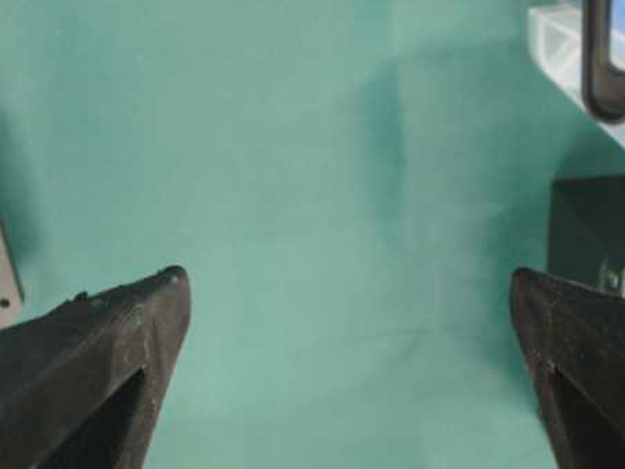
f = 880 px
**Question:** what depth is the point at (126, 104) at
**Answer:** 38.1 centimetres

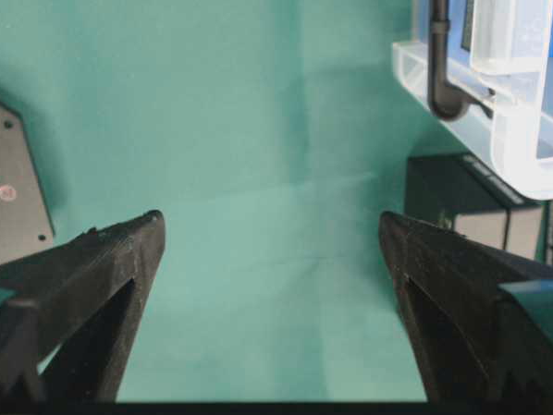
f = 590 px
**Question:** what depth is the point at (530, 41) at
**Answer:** 22.4 centimetres

